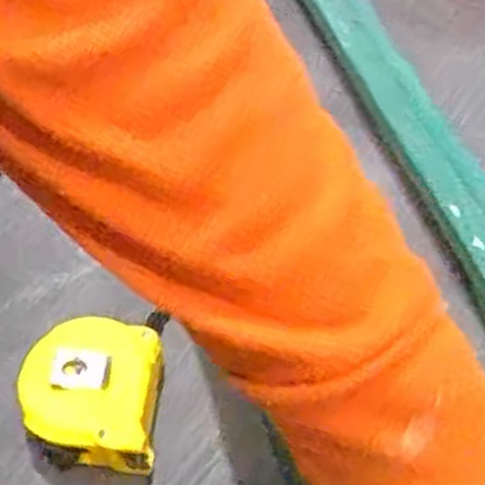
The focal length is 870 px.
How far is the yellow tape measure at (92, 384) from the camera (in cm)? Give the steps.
Endpoints: (92, 315), (92, 467)
Actual size ~ 8.7 cm
Size in the image = 467 - 315 = 152 px
Depth = focal length * actual size / size in the image = 870 * 8.7 / 152 = 49.8 cm
